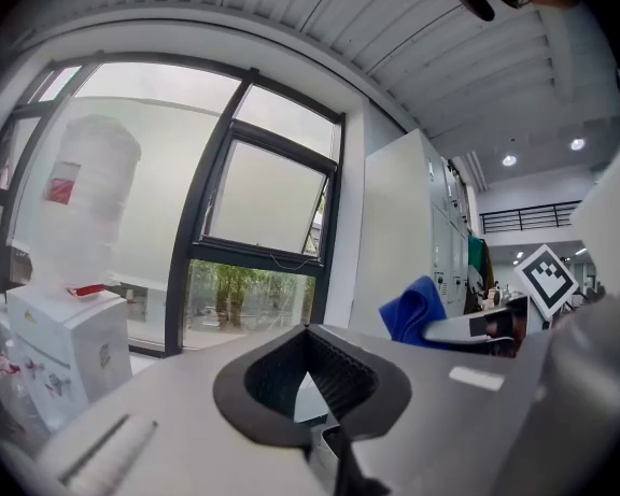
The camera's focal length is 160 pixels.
Query: need distance the blue cloth at column 410, row 307 to the spot at pixel column 334, row 301
(Unit: metres)
Result: 0.933
Query: What's the depth of the blue cloth at column 410, row 307 in this frame? (Unit: metres)
Result: 0.172
Query: Guess how far the spot at pixel column 248, row 234 is from the lens. (Unit: metres)
Result: 1.151
Query: Please tell me the depth of the spot at pixel column 174, row 217 as seen from the camera. (Unit: metres)
Result: 0.769
Query: Camera-to-spot at pixel column 231, row 308 range? (Unit: metres)
Result: 1.045
Query: What's the camera's distance to the spot at pixel column 298, row 159? (Unit: metres)
Result: 1.164
Query: Say the depth of the spot at pixel column 352, row 167. (Unit: metres)
Result: 1.163
